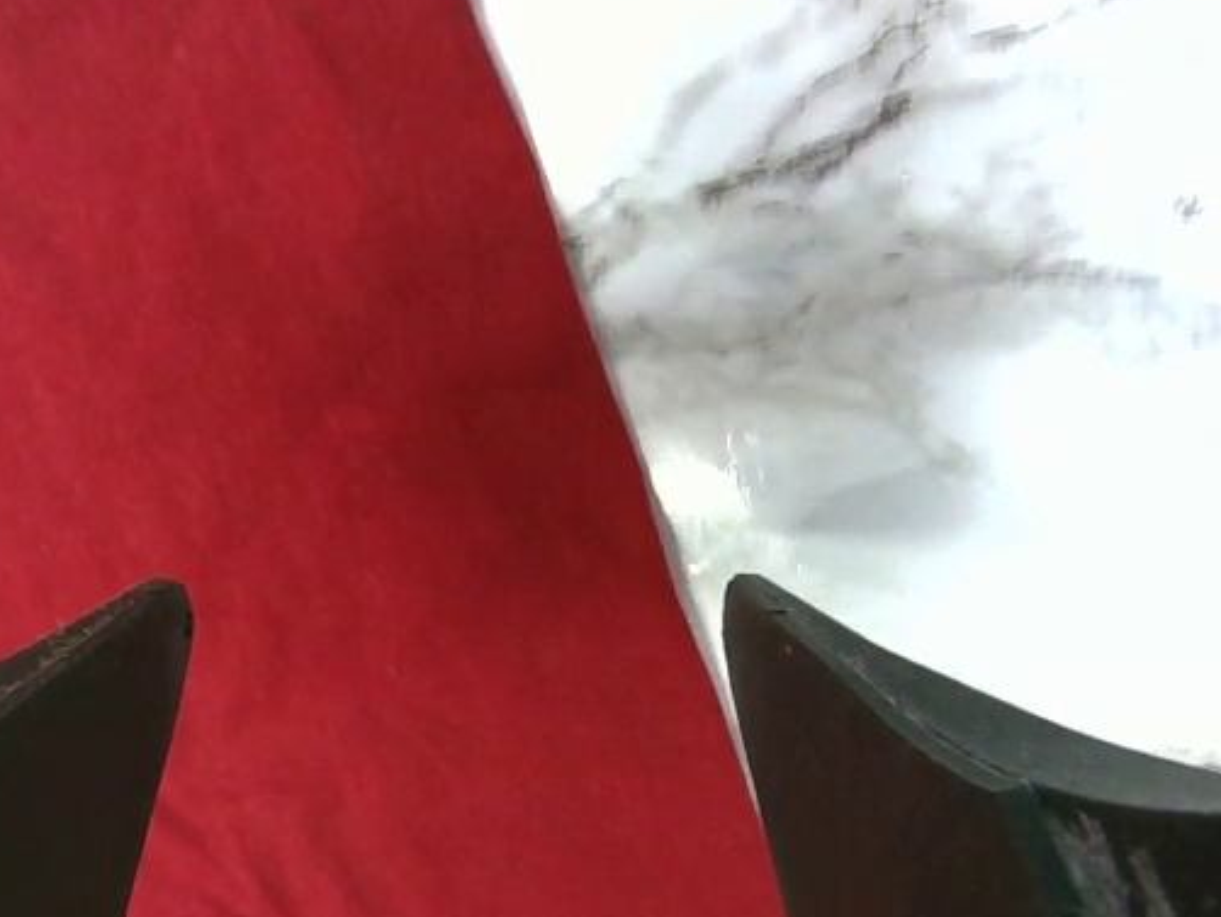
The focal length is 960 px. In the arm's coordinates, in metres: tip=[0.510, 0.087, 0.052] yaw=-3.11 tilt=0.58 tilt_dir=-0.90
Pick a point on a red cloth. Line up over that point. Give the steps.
Red cloth: at (134, 249)
Going straight down, the gripper lands at: (517, 515)
Error right in the image: about -0.074 m
Error up in the image: about 0.045 m
Image right, in the arm's axes = (cos(yaw), sin(yaw)) = (cos(-3.11), sin(-3.11)) = (-1.000, -0.032)
Image up, in the arm's axes = (-sin(yaw), cos(yaw)) = (0.032, -1.000)
Move = error right * image right + error up * image up = -0.074 * (-1.000, -0.032) + 0.045 * (0.032, -1.000) = (0.075, -0.043) m
Goal = tip + move = (0.510, 0.087) + (0.075, -0.043) = (0.585, 0.044) m
Distance to move = sqrt(0.075^2 + (-0.043)^2) = 0.086 m
Lined up to begin with (within 0.02 m)? 0.086 >= 0.02, so no
